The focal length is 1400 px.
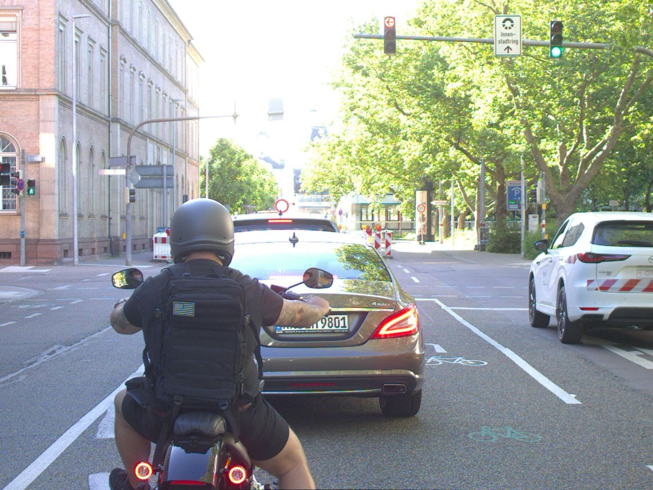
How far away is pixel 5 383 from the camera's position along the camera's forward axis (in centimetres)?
1351

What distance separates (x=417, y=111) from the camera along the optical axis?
76.5m

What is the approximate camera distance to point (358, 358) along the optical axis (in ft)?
31.5

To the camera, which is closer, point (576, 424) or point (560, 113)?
point (576, 424)

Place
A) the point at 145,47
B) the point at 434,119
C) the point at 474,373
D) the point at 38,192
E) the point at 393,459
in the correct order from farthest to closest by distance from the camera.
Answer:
1. the point at 434,119
2. the point at 145,47
3. the point at 38,192
4. the point at 474,373
5. the point at 393,459

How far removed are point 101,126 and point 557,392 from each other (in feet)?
146

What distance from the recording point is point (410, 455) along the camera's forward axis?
9.20 m

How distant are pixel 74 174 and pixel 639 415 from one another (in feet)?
136

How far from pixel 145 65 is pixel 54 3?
57.1 ft

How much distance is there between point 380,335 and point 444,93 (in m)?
60.5

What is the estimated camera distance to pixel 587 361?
15.6 meters

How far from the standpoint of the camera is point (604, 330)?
1679 centimetres

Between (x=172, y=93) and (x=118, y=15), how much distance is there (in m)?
17.8

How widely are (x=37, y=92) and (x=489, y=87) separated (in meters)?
21.1

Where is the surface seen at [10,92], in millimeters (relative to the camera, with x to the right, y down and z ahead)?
(-10912, -5232, 48262)

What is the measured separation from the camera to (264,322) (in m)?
5.35

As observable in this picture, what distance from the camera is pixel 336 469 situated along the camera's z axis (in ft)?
28.3

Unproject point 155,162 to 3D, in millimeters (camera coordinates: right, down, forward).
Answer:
(-7914, -3778, 64735)

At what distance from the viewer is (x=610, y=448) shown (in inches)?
376

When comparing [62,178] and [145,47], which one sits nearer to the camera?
[62,178]

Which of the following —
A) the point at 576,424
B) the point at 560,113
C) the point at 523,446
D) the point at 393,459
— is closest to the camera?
the point at 393,459

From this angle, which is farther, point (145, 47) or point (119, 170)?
point (145, 47)

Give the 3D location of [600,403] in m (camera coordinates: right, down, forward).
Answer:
(2.32, 1.33, 11.81)
